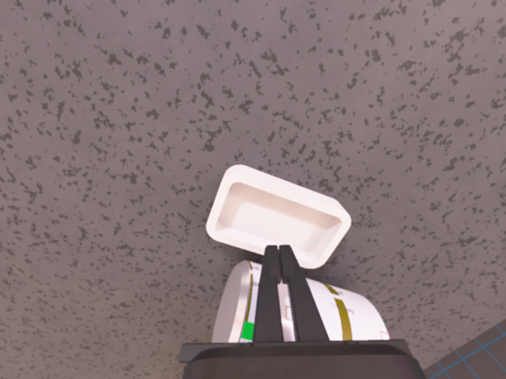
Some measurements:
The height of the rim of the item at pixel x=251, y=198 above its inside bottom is 0.4 inches.
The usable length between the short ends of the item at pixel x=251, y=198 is 3.2 inches.
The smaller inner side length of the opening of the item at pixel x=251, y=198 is 1.7 inches.
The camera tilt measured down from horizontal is 66°.
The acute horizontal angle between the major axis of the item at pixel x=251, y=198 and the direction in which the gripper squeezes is 23°.
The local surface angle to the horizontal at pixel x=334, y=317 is 73°.
